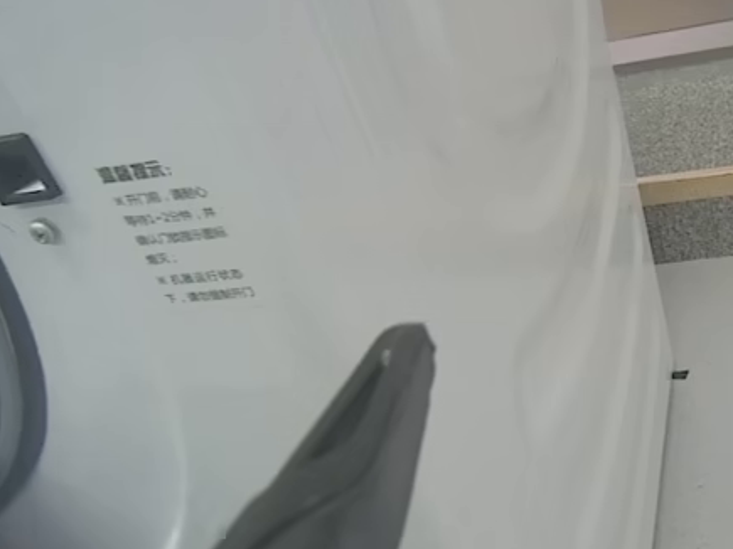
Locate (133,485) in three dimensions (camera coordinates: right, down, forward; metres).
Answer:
(-0.093, 0.088, 0.391)

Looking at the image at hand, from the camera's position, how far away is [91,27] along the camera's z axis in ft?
0.771

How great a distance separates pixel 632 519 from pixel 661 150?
1.695 ft

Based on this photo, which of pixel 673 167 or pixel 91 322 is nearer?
pixel 91 322

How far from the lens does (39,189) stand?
0.987ft

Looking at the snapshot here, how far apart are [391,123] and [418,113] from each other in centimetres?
2.3

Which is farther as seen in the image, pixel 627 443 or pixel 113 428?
pixel 627 443

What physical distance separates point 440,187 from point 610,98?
1.091 ft

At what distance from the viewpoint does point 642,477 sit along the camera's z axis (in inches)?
24.71

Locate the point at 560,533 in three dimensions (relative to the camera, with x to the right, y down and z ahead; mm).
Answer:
(99, 136, 430)

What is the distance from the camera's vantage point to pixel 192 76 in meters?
0.233

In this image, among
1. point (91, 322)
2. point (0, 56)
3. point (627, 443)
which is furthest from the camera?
point (627, 443)

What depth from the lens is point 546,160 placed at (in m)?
0.452

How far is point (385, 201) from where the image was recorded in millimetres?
292

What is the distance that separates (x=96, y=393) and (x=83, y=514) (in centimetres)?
8.8

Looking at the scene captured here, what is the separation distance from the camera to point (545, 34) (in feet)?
1.532

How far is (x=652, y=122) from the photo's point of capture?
1.014 metres

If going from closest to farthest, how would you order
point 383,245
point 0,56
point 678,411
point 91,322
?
1. point 0,56
2. point 383,245
3. point 91,322
4. point 678,411

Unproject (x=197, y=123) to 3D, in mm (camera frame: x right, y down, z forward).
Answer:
(-44, -41, 241)

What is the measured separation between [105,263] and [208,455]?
7.7cm

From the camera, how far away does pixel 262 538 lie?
0.269 feet

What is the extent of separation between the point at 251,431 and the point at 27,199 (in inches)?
4.13

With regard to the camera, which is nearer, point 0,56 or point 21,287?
point 0,56
